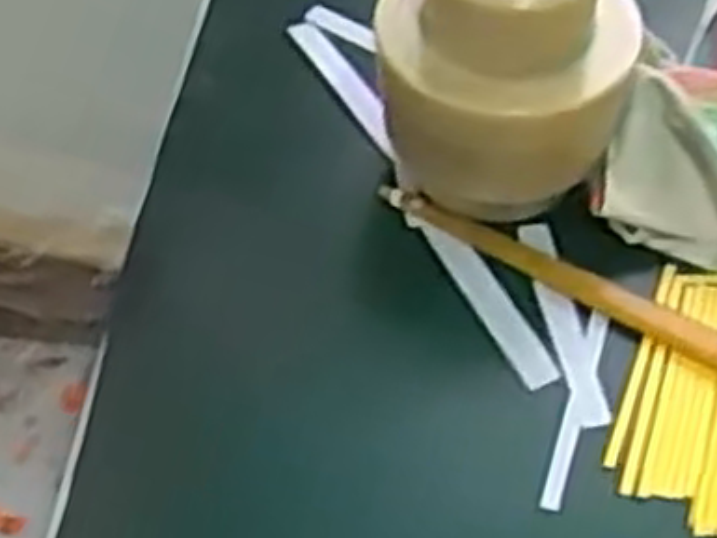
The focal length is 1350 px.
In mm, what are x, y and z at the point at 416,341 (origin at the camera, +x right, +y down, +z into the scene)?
(25, 31, 583)

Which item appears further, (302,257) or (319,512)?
(302,257)

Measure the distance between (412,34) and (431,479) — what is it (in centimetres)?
18.6

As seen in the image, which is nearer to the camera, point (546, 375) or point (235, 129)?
point (546, 375)

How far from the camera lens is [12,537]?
1.090 metres

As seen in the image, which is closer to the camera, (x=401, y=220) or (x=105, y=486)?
(x=105, y=486)

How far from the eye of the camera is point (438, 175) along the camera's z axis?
23.69 inches

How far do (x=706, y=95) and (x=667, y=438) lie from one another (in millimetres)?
179

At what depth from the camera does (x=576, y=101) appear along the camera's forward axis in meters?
0.551

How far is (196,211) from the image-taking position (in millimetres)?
626

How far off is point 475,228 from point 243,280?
0.109 meters

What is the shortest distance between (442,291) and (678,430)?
0.388 feet

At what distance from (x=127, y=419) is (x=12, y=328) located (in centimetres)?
73.4

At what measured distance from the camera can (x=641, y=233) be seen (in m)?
0.607

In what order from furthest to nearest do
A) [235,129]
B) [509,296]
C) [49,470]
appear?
[49,470]
[235,129]
[509,296]

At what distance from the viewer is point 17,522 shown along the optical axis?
110.0cm

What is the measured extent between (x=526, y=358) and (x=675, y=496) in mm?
85

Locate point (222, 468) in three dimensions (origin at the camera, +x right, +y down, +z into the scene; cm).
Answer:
(-5.6, 8.1, 55.1)

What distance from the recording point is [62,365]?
4.031ft

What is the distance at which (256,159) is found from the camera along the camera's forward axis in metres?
0.646

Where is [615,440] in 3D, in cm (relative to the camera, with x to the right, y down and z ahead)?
(10.2, 6.8, 54.3)

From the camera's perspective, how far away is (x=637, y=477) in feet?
1.753

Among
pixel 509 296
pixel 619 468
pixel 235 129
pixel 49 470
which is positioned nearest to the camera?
pixel 619 468
